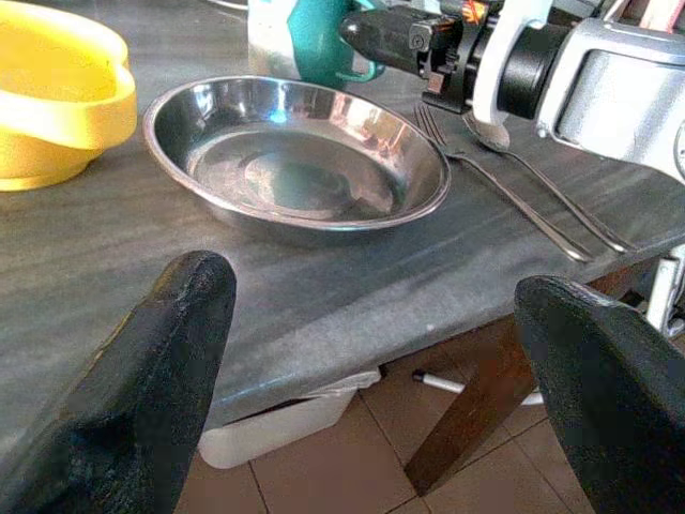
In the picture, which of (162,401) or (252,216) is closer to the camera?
(162,401)

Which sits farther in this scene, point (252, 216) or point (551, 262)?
point (551, 262)

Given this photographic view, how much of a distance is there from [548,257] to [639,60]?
0.105 m

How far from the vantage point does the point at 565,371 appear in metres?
0.080

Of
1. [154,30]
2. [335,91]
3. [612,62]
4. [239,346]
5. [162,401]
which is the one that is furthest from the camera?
[154,30]

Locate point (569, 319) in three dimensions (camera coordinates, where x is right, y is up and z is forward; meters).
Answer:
(0.043, -0.012, 0.081)

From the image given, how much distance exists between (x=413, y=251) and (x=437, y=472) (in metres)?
0.702

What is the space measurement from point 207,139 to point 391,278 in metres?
0.131

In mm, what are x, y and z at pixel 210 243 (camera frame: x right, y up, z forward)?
(-60, 6, 195)

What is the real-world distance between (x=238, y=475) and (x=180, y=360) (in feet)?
2.846

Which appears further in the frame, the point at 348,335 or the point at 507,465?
the point at 507,465

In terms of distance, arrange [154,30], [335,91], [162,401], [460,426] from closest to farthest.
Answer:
[162,401]
[335,91]
[154,30]
[460,426]

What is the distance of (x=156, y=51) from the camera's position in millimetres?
345

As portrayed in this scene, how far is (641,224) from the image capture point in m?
0.303

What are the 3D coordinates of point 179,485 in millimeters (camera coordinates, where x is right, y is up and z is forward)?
(-28, -39, 73)

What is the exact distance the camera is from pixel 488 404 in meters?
0.622

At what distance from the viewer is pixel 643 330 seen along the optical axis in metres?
0.071

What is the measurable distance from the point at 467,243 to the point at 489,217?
0.036m

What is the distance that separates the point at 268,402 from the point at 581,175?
31.3 cm

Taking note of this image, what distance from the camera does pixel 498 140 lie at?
352 millimetres

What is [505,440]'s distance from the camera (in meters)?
0.997

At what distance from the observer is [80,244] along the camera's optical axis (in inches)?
7.03

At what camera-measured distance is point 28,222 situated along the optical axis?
0.181m
